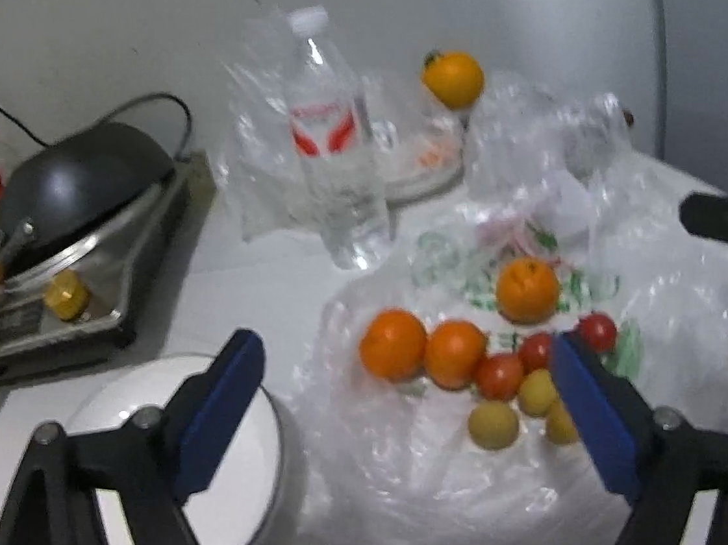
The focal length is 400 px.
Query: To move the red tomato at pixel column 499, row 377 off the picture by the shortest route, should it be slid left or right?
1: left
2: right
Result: 2
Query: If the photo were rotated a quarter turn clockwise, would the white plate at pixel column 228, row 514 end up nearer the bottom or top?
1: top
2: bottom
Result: 1
